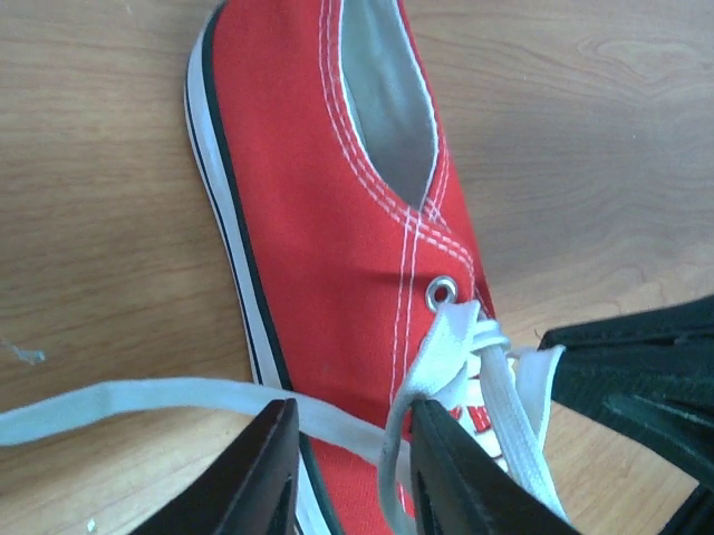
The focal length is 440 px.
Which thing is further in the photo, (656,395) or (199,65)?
(199,65)

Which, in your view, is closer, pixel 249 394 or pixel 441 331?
pixel 441 331

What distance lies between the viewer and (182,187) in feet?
0.472

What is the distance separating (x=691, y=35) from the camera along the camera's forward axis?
406 millimetres

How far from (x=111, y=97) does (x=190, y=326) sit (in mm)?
76

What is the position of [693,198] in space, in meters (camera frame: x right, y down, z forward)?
(0.288, -0.060, 0.365)

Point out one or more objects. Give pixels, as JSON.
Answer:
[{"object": "white lace", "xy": [167, 396]}]

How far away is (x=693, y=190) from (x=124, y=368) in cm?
44.0

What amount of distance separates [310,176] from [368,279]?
0.100ft

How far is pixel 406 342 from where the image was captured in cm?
11.2

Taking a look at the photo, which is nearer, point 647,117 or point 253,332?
point 253,332

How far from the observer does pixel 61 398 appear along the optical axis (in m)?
0.120

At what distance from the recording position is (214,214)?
14.8 centimetres

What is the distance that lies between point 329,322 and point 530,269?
0.158 metres

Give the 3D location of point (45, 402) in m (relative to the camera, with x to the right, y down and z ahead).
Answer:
(-0.084, 0.036, 0.118)

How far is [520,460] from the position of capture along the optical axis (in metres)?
0.096

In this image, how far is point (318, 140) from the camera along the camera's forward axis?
0.364 feet

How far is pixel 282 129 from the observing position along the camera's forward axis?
0.379 feet
